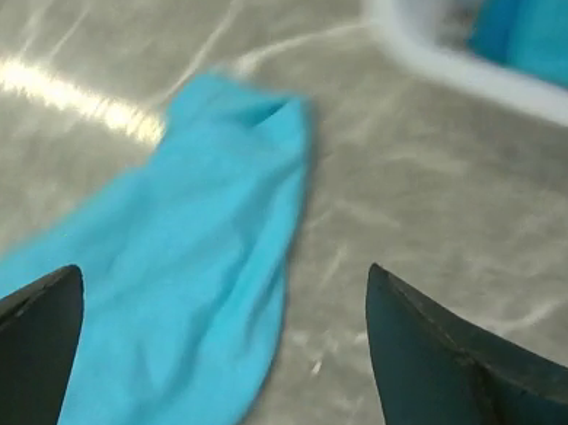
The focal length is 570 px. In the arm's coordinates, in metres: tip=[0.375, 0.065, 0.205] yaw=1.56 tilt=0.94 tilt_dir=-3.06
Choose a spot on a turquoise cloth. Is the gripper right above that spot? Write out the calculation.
Turquoise cloth: pixel (179, 246)
Spot straight below the gripper: (276, 262)
Error right in the image ≈ -0.058 m
Error up in the image ≈ 0.008 m
Image right, in the arm's axes = (cos(yaw), sin(yaw)) = (cos(1.56), sin(1.56)) = (0.011, 1.000)
Image up, in the arm's axes = (-sin(yaw), cos(yaw)) = (-1.000, 0.011)
Move = error right * image right + error up * image up = -0.058 * (0.011, 1.000) + 0.008 * (-1.000, 0.011) = (-0.009, -0.058) m
Target = tip + move = (0.375, 0.065) + (-0.009, -0.058) = (0.366, 0.007) m
Distance to move = sqrt((-0.009)^2 + (-0.058)^2) = 0.059 m
Lined up (within 0.02 m)? 0.059 >= 0.02, so no
